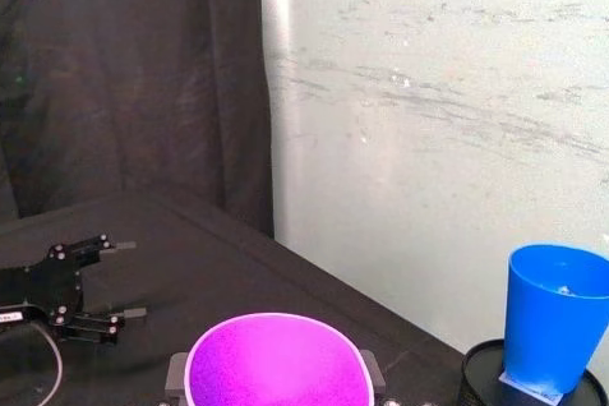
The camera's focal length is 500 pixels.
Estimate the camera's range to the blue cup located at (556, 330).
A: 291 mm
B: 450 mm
A: 291 mm
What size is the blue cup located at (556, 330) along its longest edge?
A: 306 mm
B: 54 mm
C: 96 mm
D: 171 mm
C: 96 mm
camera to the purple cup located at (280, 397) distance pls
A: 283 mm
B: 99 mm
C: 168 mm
C: 168 mm
